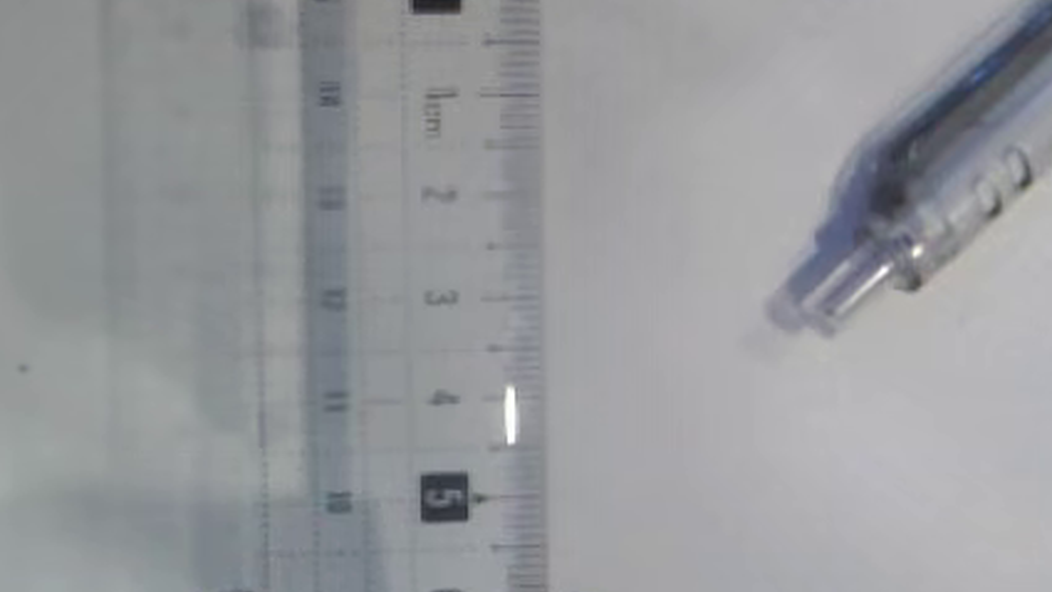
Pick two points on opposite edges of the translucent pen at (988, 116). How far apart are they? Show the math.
True size ≈ 1.7 cm
Edge pixels: (953, 76), (1043, 178)
Size in the image = √((1043 − 953)² + (178 − 76)²) = 136 px
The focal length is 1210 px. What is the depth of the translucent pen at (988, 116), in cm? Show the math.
Depth = focal length × true size / size in the image = 1210 × 1.7 / 136 = 15.1 cm
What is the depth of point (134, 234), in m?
0.154
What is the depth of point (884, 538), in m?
0.163
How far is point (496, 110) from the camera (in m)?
0.155
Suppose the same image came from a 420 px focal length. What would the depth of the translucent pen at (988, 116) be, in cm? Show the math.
Depth = focal length × true size / size in the image = 420 × 1.7 / 136 = 5.2 cm
